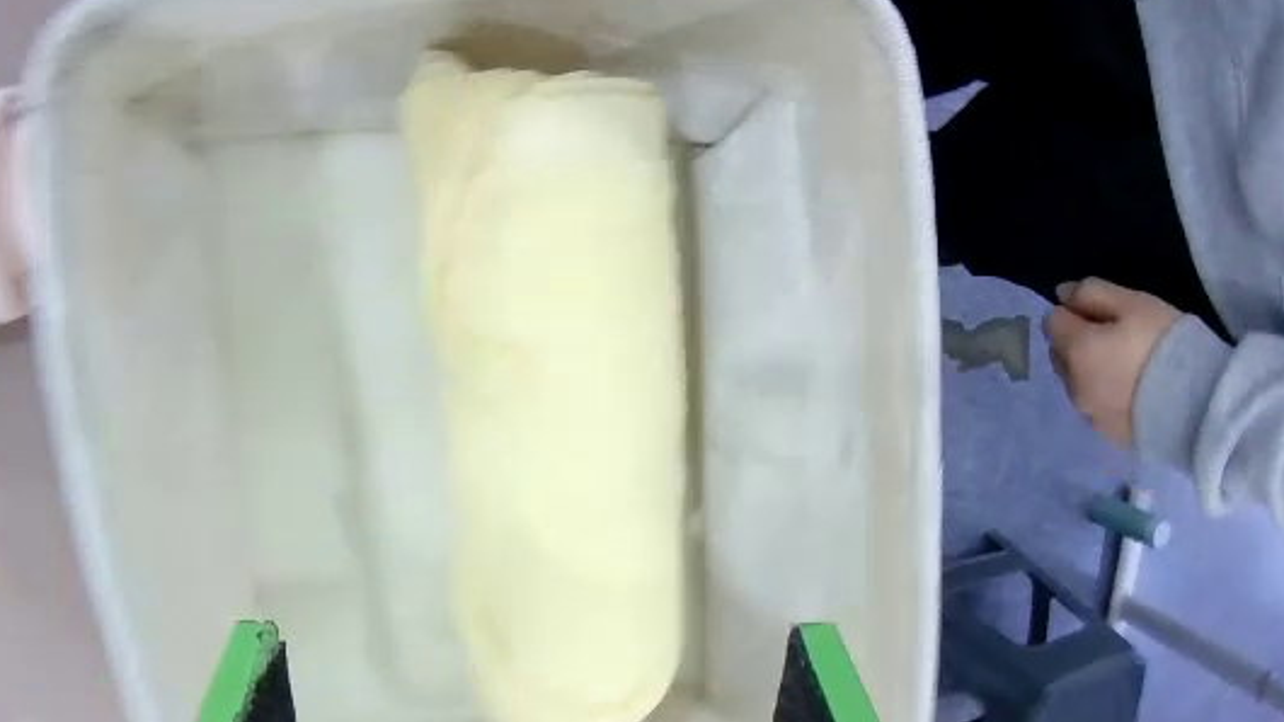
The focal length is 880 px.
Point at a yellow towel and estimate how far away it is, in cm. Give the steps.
Position in the image: (553, 415)
Opposite edges: (443, 407), (687, 382)
Apparent span = √((687 − 443)² + (407 − 382)²) = 245 px
Real span ≈ 7.1 cm
Distance from the camera = focal length × real span ÷ apparent span = 880 × 7.1 ÷ 245 = 25.5 cm
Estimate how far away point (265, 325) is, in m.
0.290
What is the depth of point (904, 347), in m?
0.227
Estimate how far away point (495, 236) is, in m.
0.225
